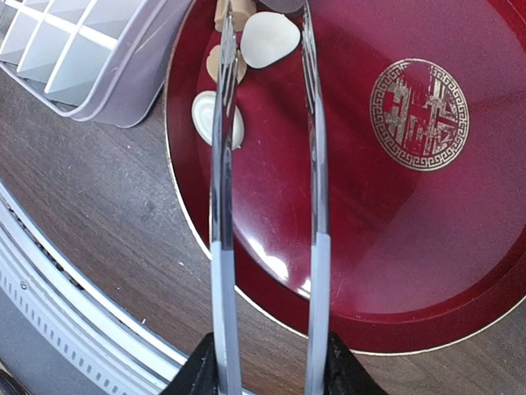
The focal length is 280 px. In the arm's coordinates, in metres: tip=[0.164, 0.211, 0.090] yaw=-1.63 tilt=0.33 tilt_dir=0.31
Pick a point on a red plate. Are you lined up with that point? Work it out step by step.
Red plate: at (424, 77)
Where the gripper would land: (286, 270)
Offset right in the image ≈ 0.088 m
Offset up in the image ≈ 0.119 m
Image right, in the arm's axes = (cos(yaw), sin(yaw)) = (cos(-1.63), sin(-1.63)) = (-0.059, -0.998)
Image up, in the arm's axes = (-sin(yaw), cos(yaw)) = (0.998, -0.059)
Move = offset right * image right + offset up * image up = 0.088 * (-0.059, -0.998) + 0.119 * (0.998, -0.059) = (0.114, -0.095) m
New position = tip + move = (0.164, 0.211) + (0.114, -0.095) = (0.278, 0.116) m
Length of the move = sqrt(0.114^2 + (-0.095)^2) = 0.148 m
Lined up (within 0.02 m)? 0.148 >= 0.02, so no
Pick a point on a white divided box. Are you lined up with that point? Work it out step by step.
White divided box: at (92, 58)
Where the gripper would land: (286, 270)
Offset right in the image ≈ -0.114 m
Offset up in the image ≈ 0.137 m
Image right, in the arm's axes = (cos(yaw), sin(yaw)) = (cos(-1.63), sin(-1.63)) = (-0.059, -0.998)
Image up, in the arm's axes = (-sin(yaw), cos(yaw)) = (0.998, -0.059)
Move = offset right * image right + offset up * image up = -0.114 * (-0.059, -0.998) + 0.137 * (0.998, -0.059) = (0.143, 0.106) m
New position = tip + move = (0.164, 0.211) + (0.143, 0.106) = (0.307, 0.317) m
Length of the move = sqrt(0.143^2 + 0.106^2) = 0.178 m
Lined up (within 0.02 m)? 0.178 >= 0.02, so no
